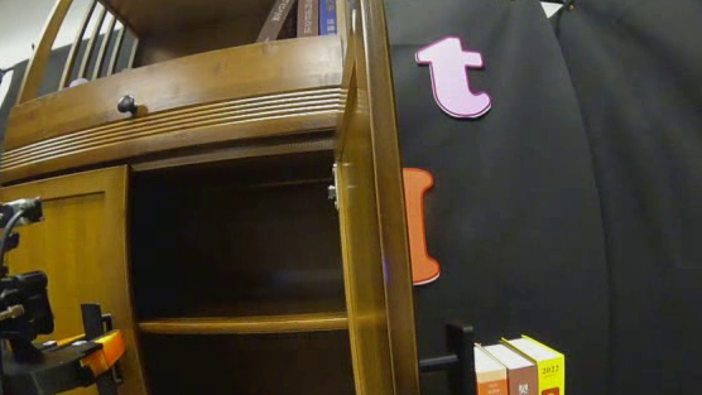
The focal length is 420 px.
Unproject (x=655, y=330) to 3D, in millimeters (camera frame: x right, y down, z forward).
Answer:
(695, 332, 676)

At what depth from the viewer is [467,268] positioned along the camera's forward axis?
2.855ft

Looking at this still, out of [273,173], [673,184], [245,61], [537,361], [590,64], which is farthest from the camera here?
[590,64]

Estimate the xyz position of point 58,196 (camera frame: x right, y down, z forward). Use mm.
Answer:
(-407, -12, 451)

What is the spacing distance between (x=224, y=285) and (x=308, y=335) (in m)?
0.199

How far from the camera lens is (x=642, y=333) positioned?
2.340 ft

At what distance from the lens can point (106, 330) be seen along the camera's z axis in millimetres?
408

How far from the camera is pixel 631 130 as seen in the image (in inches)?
32.58

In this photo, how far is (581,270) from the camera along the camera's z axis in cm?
84.7

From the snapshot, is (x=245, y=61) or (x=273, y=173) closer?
(x=245, y=61)

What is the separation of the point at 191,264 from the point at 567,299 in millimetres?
856

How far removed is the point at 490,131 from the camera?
0.957 metres

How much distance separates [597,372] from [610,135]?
708 millimetres

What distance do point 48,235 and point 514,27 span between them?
1.274 metres

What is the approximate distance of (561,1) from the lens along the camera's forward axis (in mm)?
1093

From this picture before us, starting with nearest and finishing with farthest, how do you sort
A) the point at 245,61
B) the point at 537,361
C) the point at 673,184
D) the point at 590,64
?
the point at 537,361 → the point at 245,61 → the point at 673,184 → the point at 590,64

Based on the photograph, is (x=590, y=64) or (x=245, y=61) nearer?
(x=245, y=61)

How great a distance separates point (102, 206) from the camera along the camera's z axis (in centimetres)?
44.6

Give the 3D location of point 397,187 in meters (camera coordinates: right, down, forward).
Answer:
(0.017, -0.004, 0.150)

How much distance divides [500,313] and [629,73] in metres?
0.786

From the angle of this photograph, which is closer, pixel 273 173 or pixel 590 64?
pixel 273 173

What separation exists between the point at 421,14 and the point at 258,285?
955mm

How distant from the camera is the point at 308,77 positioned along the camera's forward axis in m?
0.461
